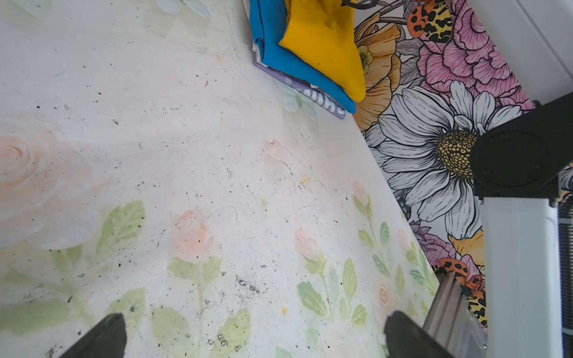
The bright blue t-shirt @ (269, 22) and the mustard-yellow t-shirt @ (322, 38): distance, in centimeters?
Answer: 8.8 cm
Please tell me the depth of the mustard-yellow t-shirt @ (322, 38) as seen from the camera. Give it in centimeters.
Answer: 42.6 cm
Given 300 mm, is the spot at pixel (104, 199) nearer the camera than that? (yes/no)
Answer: yes
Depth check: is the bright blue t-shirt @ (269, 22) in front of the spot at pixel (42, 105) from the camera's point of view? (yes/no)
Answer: no
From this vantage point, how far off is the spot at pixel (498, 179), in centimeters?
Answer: 29.3 cm
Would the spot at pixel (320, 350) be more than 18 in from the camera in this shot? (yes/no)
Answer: no
